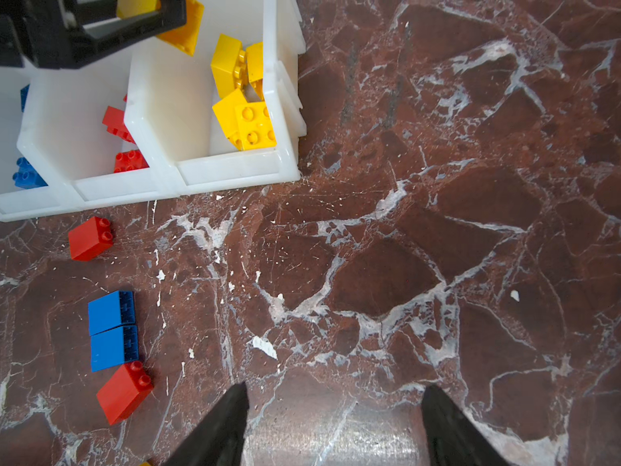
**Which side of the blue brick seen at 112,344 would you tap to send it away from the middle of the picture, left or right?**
right

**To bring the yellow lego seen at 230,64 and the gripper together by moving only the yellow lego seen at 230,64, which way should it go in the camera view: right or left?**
right

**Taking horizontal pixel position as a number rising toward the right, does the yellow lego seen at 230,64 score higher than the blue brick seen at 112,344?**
yes

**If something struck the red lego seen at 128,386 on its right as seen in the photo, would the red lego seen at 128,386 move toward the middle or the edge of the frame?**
the edge

